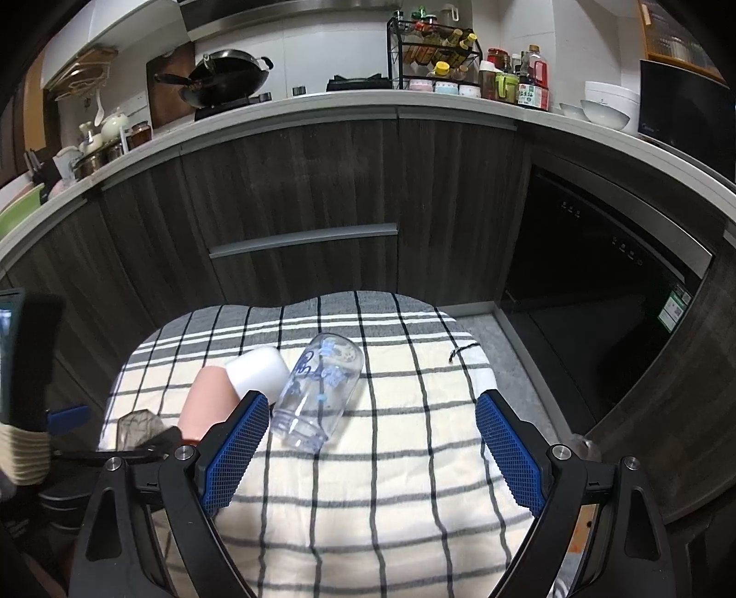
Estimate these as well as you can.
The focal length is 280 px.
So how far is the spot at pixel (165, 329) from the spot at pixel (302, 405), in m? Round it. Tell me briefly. 0.36 meters or so.
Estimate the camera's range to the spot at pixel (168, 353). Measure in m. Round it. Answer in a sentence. It's 0.38 meters away.
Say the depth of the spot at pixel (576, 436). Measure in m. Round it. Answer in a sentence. Its depth is about 0.49 meters.
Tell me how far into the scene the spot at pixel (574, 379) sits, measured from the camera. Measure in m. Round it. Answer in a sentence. The depth is 0.62 meters.
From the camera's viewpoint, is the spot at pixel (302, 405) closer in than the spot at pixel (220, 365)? Yes
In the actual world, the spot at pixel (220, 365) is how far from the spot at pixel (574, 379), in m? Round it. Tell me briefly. Approximately 0.82 meters.
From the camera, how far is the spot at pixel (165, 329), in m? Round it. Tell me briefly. Estimated at 0.42 meters.
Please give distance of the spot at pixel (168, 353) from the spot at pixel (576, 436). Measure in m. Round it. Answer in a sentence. I'd say 0.85 meters.
